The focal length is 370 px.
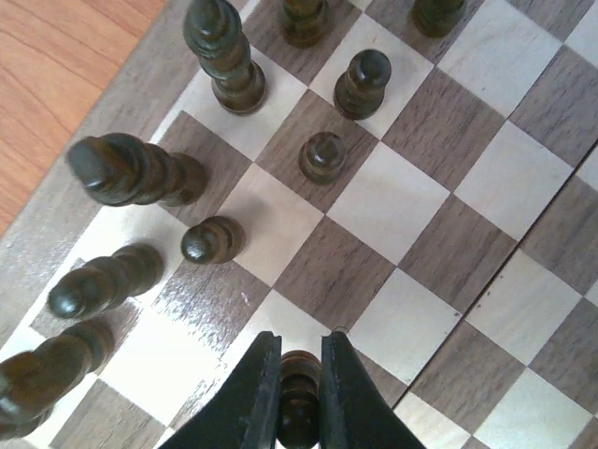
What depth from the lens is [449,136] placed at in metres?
0.122

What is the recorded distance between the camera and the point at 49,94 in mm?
147

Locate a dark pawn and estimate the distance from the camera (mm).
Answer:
[299,394], 85 mm

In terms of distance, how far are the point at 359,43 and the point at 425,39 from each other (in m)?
0.022

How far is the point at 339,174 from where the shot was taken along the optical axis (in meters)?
0.119

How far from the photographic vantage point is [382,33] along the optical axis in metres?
0.121

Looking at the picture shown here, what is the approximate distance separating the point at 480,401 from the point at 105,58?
192mm

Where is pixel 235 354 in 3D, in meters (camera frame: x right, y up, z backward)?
(-0.022, -0.045, -0.126)

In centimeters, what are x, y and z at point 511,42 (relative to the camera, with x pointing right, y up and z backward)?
(7.0, 6.0, -12.0)

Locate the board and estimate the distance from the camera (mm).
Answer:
(392, 200), 123 mm

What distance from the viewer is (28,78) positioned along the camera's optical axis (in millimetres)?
146

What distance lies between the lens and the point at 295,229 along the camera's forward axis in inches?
4.86

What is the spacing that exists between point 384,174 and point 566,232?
65mm

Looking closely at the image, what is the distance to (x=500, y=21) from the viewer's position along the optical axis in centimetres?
12.0

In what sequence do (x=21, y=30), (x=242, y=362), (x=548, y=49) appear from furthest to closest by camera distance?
(x=21, y=30) → (x=548, y=49) → (x=242, y=362)

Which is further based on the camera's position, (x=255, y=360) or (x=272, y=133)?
(x=272, y=133)

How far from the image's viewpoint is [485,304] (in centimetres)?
12.4

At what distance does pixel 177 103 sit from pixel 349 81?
5.9cm

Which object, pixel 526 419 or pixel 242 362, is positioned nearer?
pixel 242 362
